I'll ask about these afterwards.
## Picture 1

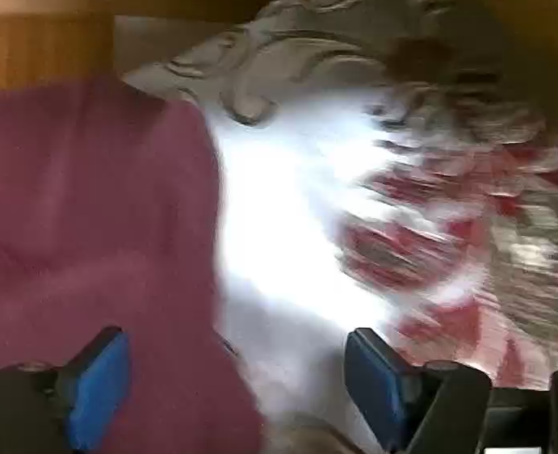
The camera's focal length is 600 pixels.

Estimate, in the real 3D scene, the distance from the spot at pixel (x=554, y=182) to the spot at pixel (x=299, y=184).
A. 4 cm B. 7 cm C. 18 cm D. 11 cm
D
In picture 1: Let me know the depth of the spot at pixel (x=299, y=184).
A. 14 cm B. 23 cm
B
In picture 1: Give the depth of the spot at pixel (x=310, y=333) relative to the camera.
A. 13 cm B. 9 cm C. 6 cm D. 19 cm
D
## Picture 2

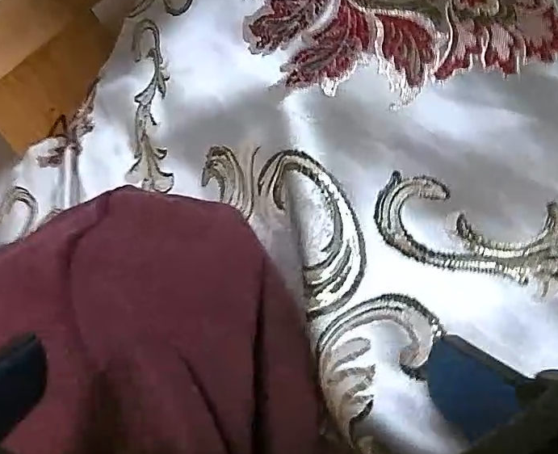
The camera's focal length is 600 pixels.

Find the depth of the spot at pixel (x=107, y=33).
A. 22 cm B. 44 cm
B
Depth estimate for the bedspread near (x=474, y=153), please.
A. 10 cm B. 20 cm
B
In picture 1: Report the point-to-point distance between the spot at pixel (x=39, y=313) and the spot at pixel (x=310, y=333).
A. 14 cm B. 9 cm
B
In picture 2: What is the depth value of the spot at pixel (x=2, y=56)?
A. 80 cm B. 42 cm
B
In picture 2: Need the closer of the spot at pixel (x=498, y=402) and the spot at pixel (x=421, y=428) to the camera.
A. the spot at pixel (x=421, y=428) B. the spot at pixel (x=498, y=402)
B
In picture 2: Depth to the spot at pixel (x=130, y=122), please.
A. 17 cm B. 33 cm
B
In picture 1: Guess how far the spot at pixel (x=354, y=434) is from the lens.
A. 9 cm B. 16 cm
B
